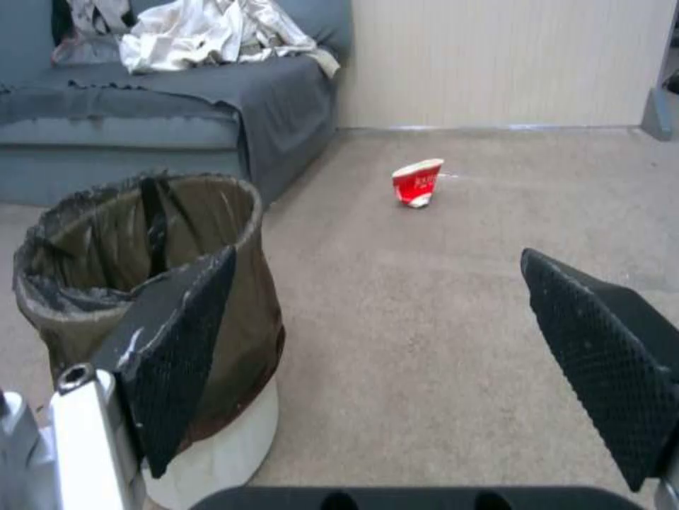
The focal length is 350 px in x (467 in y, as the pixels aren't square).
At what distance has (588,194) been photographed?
2.936ft

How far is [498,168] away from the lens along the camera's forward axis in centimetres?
107.6

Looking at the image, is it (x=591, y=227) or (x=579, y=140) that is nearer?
(x=591, y=227)

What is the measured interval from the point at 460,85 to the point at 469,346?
3.388 feet

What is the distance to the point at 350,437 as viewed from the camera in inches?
17.94

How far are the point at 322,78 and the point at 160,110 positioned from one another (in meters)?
0.55

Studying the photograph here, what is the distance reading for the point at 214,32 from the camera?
3.572ft

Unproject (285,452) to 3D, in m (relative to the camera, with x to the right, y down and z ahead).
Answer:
(-0.069, 0.184, 0.449)

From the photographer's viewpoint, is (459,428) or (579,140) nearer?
(459,428)

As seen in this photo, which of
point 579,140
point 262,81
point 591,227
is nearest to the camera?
point 591,227

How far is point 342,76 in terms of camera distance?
1449 millimetres

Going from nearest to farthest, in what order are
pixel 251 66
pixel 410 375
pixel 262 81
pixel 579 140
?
pixel 410 375, pixel 262 81, pixel 251 66, pixel 579 140

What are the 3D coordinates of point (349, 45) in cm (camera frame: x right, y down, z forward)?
(4.0, -63.7, 135.3)

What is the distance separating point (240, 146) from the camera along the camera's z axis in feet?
2.67

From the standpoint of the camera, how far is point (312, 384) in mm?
529

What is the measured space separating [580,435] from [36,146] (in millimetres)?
1483

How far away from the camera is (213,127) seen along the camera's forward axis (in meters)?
0.84

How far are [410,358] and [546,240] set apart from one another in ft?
1.40

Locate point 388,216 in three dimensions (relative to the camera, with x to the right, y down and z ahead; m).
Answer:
(0.130, -0.090, 0.909)

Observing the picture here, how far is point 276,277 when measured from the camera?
75.6cm

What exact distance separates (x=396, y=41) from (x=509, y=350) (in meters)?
1.10

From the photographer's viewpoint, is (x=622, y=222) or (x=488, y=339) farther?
(x=622, y=222)

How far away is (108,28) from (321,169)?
108.5cm
